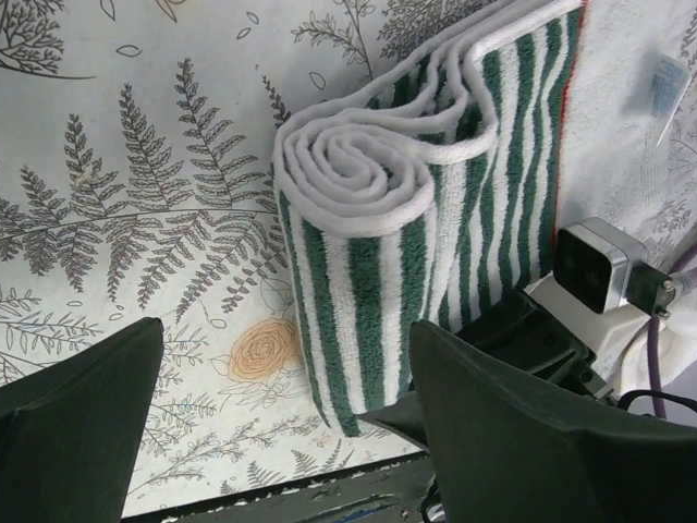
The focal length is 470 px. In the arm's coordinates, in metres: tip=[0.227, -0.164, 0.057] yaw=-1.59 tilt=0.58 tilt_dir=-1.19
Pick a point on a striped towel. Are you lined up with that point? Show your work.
Striped towel: pixel (417, 160)
Spot straight below the gripper: (215, 244)
Offset right in the image ~ 0.059 m
Offset up in the image ~ 0.038 m
Image right, in the arm's axes = (cos(yaw), sin(yaw)) = (cos(-1.59), sin(-1.59)) = (-0.019, -1.000)
Image up, in the arm's axes = (-sin(yaw), cos(yaw)) = (1.000, -0.019)
Move = offset right * image right + offset up * image up = 0.059 * (-0.019, -1.000) + 0.038 * (1.000, -0.019) = (0.037, -0.060) m
Goal = tip + move = (0.227, -0.164) + (0.037, -0.060) = (0.264, -0.224) m
Distance to move = sqrt(0.037**2 + (-0.060)**2) = 0.070 m
Lined up (within 0.02 m)? 0.070 >= 0.02, so no
